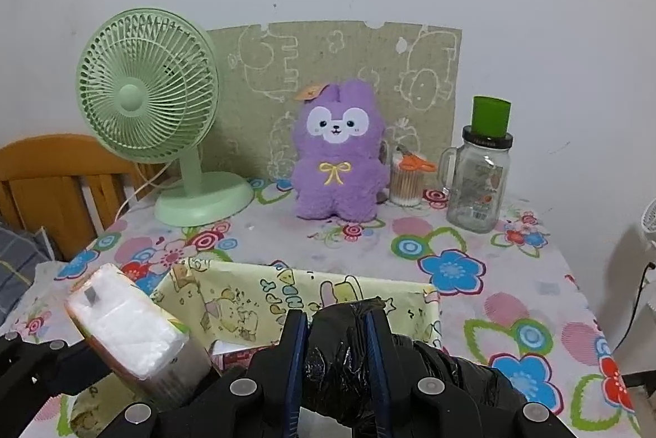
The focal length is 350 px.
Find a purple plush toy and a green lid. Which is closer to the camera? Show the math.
Purple plush toy: pixel (339, 177), depth ≈ 47.0 cm
Green lid: pixel (491, 111), depth ≈ 39.1 cm
Depths: 39.1 < 47.0
Answer: green lid
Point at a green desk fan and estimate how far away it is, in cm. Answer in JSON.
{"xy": [146, 73], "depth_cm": 33.4}
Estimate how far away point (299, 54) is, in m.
0.512
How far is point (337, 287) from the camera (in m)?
0.237
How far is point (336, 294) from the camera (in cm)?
23.9
